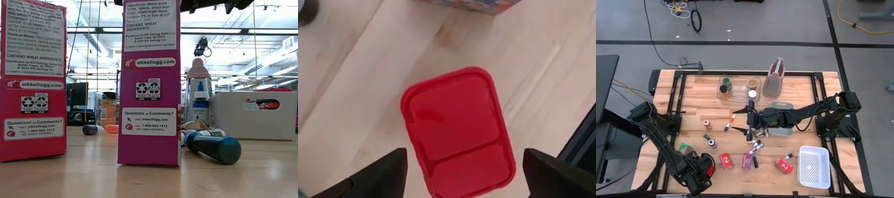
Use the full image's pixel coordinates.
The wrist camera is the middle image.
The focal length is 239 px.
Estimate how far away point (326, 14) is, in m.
0.176
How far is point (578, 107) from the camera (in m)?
0.214
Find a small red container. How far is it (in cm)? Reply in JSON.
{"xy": [458, 135], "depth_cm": 11.9}
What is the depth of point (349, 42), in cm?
18.2
